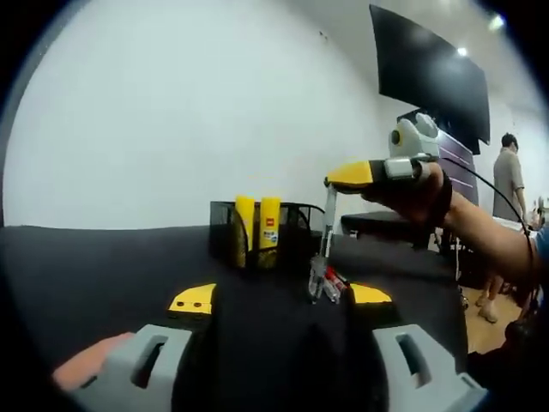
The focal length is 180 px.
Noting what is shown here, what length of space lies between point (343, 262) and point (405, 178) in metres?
0.213

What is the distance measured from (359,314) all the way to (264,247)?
21.1 centimetres

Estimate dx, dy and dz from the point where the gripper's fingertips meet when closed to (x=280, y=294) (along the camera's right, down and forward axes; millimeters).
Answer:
(5, 55, 75)

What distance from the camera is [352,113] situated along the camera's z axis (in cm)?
114.7

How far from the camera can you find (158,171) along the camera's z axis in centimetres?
45.4

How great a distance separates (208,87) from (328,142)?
72.4cm

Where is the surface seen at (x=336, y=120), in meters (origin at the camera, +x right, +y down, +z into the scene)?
(0.369, -0.547, 1.024)

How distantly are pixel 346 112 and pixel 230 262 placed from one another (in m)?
1.234

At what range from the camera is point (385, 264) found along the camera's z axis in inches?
11.42

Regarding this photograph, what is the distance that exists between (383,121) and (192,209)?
193.9 cm

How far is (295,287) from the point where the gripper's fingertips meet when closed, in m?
0.115

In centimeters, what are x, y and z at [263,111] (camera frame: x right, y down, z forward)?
(-6.3, -40.4, 69.4)

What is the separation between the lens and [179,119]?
1.552 ft

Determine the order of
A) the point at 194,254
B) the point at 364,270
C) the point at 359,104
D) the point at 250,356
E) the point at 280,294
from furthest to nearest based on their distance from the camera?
the point at 359,104 → the point at 194,254 → the point at 364,270 → the point at 280,294 → the point at 250,356

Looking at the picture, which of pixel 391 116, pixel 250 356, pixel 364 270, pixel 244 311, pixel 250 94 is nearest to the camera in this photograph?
pixel 250 356

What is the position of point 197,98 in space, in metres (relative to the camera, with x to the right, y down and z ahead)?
(-0.278, -0.372, 0.499)

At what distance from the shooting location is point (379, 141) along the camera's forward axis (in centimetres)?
149.4

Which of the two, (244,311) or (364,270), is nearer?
(244,311)

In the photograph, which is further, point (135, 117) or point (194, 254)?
point (135, 117)

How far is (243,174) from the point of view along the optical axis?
26.36 inches

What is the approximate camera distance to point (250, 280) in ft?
0.770

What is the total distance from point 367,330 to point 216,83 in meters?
0.746

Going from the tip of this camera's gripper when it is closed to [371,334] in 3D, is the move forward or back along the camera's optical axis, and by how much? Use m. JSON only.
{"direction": "back", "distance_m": 0.068}

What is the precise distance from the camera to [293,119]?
80.6 cm

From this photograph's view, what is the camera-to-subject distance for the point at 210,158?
57.3 centimetres

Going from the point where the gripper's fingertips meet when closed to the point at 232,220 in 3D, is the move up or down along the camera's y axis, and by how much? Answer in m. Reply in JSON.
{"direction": "up", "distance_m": 0.030}

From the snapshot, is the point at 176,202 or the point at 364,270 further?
the point at 176,202
